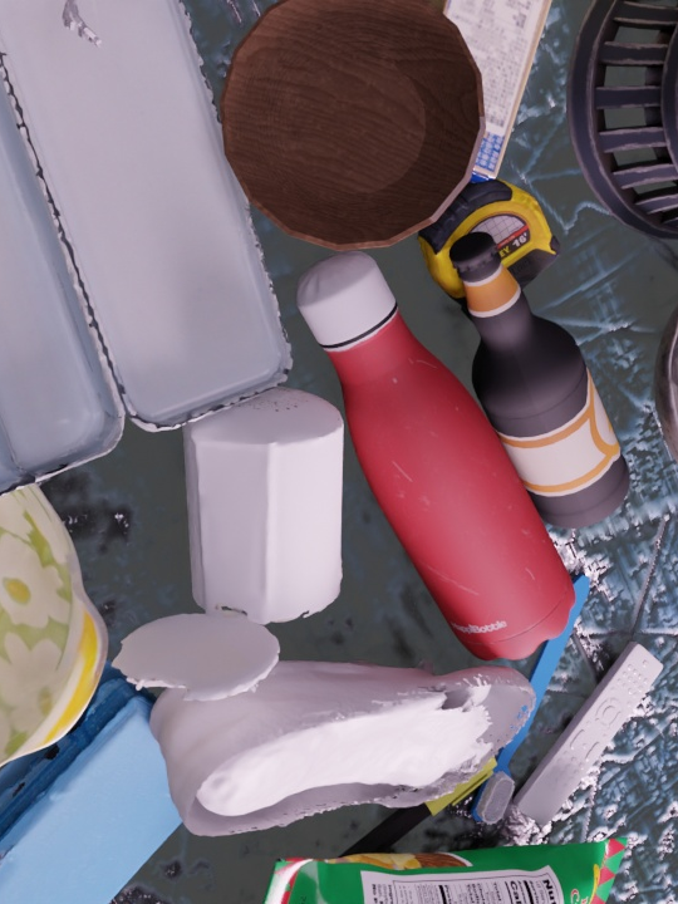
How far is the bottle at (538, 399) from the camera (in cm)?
60.7
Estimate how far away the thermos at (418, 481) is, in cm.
60.1
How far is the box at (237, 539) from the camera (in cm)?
52.7
